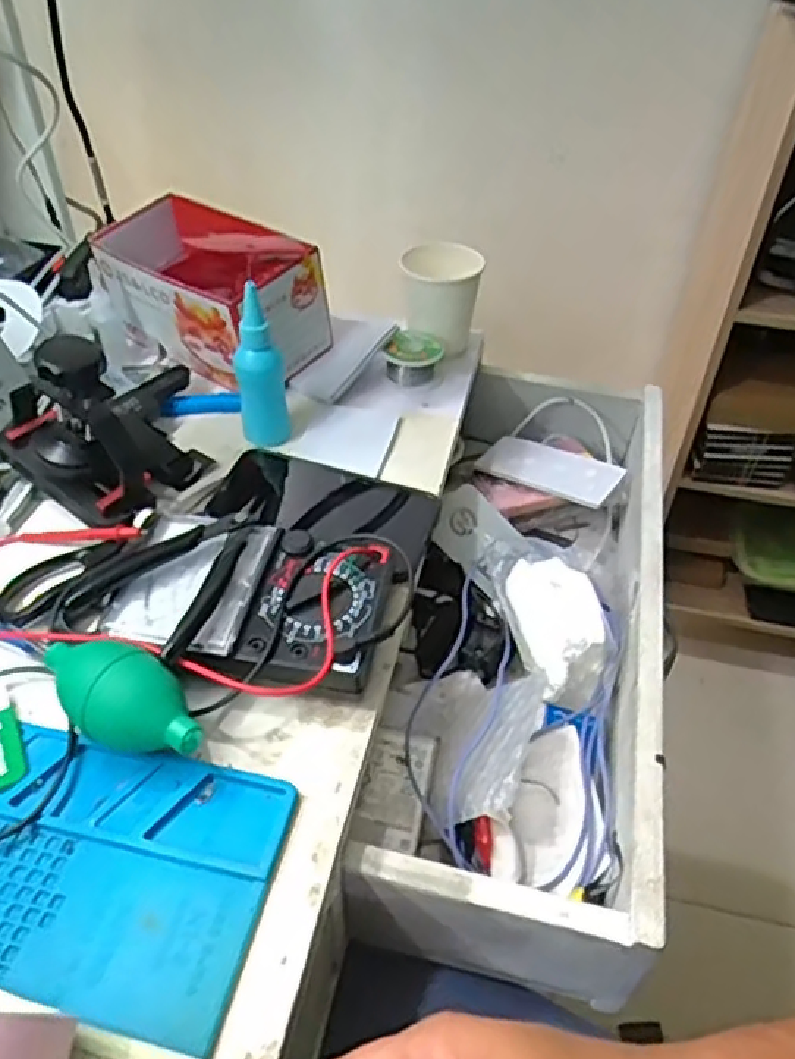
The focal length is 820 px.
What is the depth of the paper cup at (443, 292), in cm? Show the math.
Edge pixels: (446, 242), (446, 356)
Actual size ≈ 9.8 cm
Apparent size = 356 − 242 = 114 px
Distance = focal length × actual size ÷ apparent size = 820 × 9.8 ÷ 114 = 70.5 cm
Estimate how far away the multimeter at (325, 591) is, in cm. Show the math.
Edge pixels: (112, 641), (386, 542)
Actual size ≈ 17.0 cm
Apparent size = √((386 − 112)² + (641 − 542)²) = 291 px
Distance = focal length × actual size ÷ apparent size = 820 × 17.0 ÷ 291 = 47.9 cm
